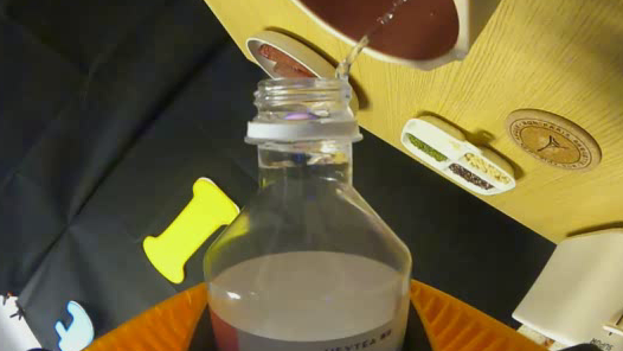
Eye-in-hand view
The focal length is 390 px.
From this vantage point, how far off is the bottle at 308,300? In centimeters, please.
9.4 centimeters.

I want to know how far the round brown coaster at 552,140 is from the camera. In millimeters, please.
315 millimeters.

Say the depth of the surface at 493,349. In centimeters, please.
9.2 centimeters.

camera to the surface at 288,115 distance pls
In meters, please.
0.102 meters.

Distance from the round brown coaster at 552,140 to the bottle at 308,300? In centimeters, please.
32.4 centimeters.

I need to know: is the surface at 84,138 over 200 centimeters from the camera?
No.

